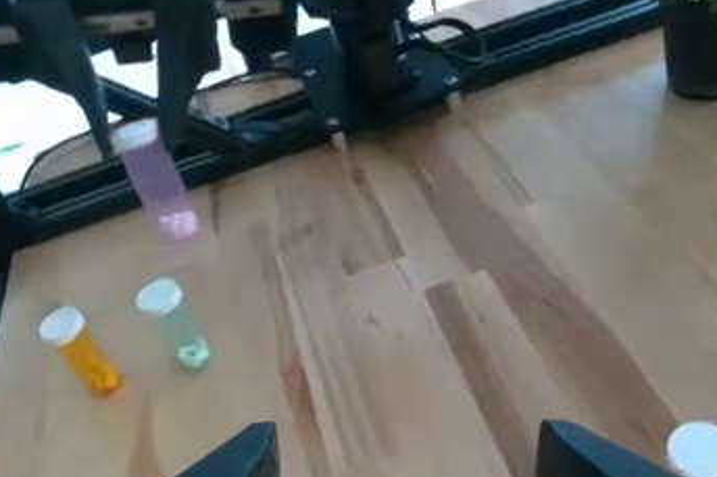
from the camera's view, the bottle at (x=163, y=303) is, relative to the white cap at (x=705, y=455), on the left.
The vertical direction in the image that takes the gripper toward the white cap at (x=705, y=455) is down.
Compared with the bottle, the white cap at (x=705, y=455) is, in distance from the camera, closer.
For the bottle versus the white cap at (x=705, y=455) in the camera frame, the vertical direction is up.
